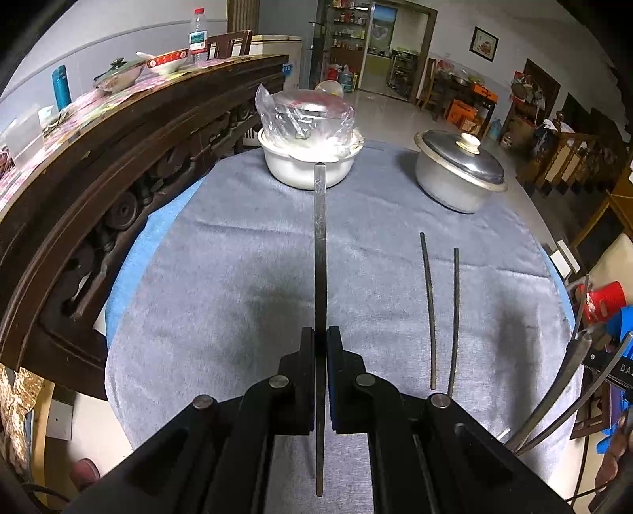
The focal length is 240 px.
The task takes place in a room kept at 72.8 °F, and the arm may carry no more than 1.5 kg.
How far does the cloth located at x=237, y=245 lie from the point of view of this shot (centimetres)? 31.7 centimeters
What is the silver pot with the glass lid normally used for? It is normally used for cooking food.
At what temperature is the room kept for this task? 72.8 °F.
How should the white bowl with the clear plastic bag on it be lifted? Keep it level, gripping both sides.
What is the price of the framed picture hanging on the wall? The photo cannot show its price.
